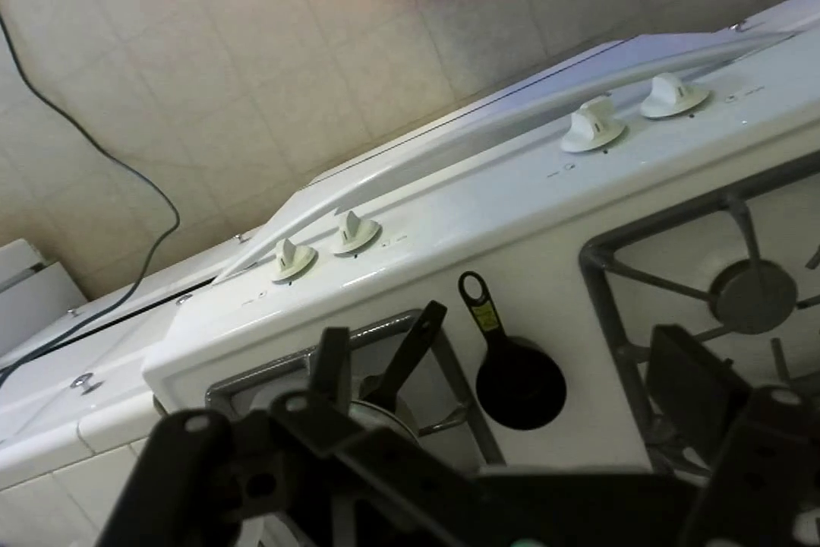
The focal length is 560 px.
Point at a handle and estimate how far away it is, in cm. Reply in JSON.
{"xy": [480, 305], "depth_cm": 47.7}
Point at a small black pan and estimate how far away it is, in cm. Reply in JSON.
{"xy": [521, 384], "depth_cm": 50.3}
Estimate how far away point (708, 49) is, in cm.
56.1
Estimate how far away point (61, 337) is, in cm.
118.2
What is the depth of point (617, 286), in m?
0.501
